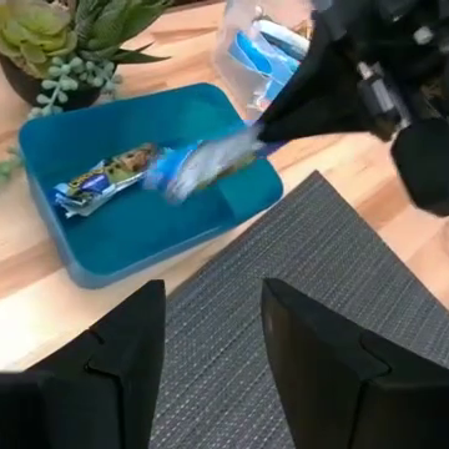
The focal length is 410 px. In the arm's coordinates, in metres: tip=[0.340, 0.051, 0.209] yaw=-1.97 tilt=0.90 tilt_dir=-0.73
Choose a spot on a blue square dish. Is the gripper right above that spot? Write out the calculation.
Blue square dish: pixel (140, 230)
Going straight down, the gripper lands at: (81, 387)
Offset right in the picture ≈ 0.037 m
Offset up in the picture ≈ 0.129 m
Picture right, in the arm's axes = (cos(yaw), sin(yaw)) = (cos(-1.97), sin(-1.97)) = (-0.389, -0.921)
Picture up, in the arm's axes = (-sin(yaw), cos(yaw)) = (0.921, -0.389)
Move = offset right × picture right + offset up × picture up = 0.037 × (-0.389, -0.921) + 0.129 × (0.921, -0.389) = (0.104, -0.084) m
New position = tip + move = (0.340, 0.051) + (0.104, -0.084) = (0.444, -0.033) m
Distance to move = √(0.104² + (-0.084)²) = 0.134 m
Lined up (within 0.02 m)? 0.134 ≥ 0.02, so no
